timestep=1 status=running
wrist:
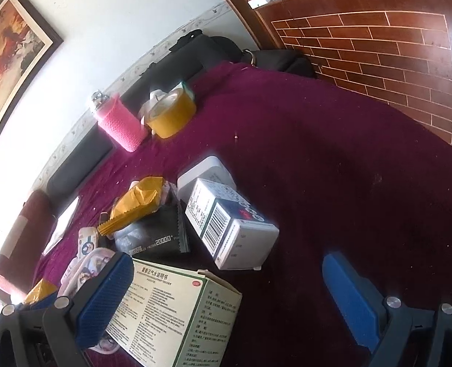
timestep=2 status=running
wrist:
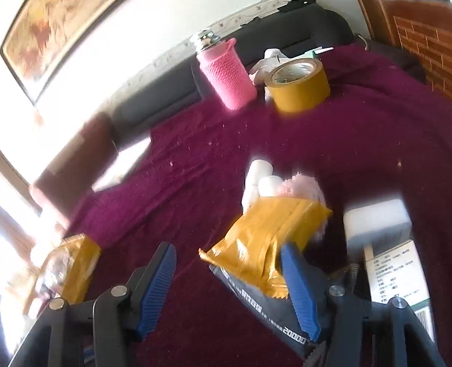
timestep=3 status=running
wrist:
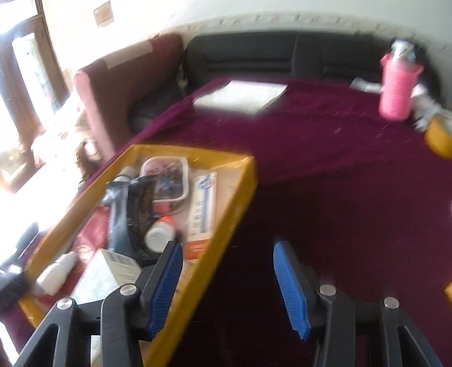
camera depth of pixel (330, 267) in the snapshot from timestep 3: 20.5 centimetres
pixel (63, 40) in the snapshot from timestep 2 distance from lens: 126.2 centimetres
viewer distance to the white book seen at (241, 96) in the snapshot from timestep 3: 54.4 centimetres
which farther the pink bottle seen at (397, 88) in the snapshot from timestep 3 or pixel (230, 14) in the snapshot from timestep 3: pixel (230, 14) in the snapshot from timestep 3
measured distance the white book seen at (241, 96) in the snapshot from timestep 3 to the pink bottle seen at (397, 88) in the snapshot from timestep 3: 38.1 centimetres
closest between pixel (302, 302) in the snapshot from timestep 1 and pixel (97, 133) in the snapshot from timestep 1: pixel (302, 302) in the snapshot from timestep 1
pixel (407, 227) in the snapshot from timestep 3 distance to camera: 21.3 centimetres
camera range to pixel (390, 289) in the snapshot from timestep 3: 16.7 centimetres
